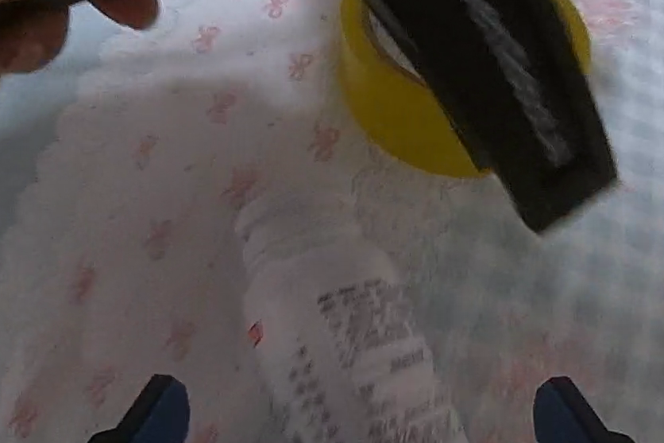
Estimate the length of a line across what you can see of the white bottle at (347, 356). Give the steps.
Physical size ≈ 4.2 cm
Endpoints: (268, 391), (415, 328)
Size in pixels = √((415 - 268)² + (391 - 328)²) = 160 px
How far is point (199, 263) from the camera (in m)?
0.168
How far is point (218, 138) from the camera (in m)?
0.182
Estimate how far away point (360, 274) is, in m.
0.129
